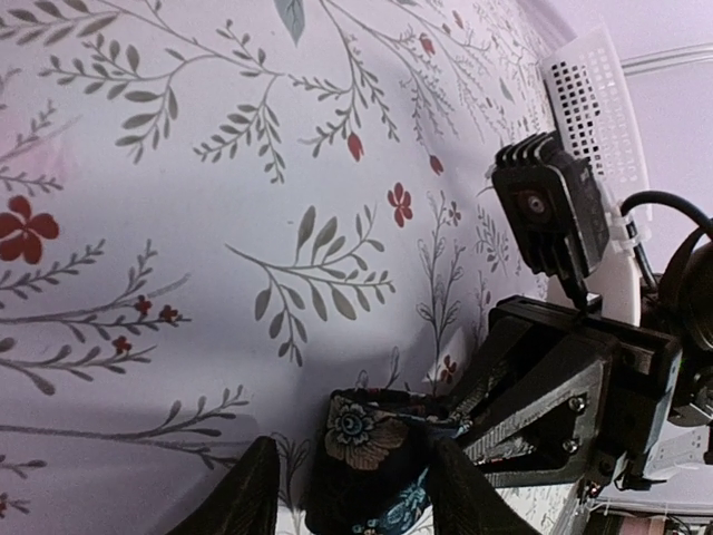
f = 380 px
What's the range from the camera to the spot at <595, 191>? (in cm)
Looks like 11.9 cm.
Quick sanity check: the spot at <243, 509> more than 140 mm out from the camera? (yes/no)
No.
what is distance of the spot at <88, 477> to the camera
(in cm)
Depth: 6.0 cm.
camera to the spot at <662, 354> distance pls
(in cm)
About 10.8 cm from the camera.
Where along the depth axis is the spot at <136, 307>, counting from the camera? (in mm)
Its depth is about 75 mm.
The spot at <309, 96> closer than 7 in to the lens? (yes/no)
Yes.
